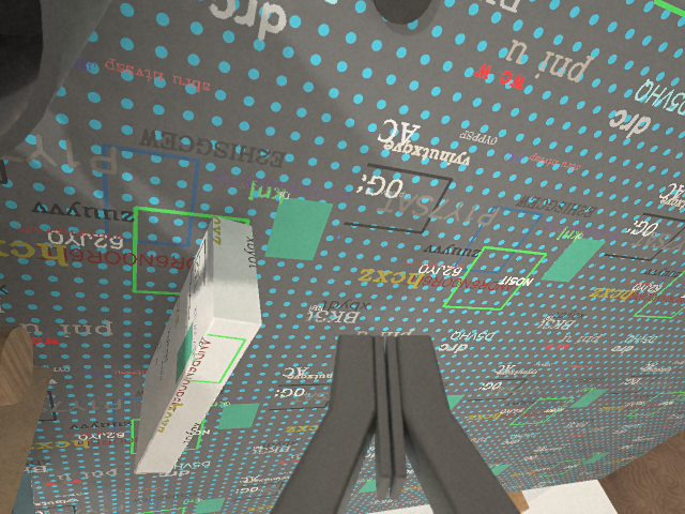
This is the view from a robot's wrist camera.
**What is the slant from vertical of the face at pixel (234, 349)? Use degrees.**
90

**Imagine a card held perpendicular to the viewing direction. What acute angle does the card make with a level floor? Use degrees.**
46

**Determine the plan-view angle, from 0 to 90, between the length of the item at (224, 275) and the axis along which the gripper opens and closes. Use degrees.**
60

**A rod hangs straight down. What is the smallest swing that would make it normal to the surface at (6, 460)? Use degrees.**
90

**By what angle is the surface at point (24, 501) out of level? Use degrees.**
46

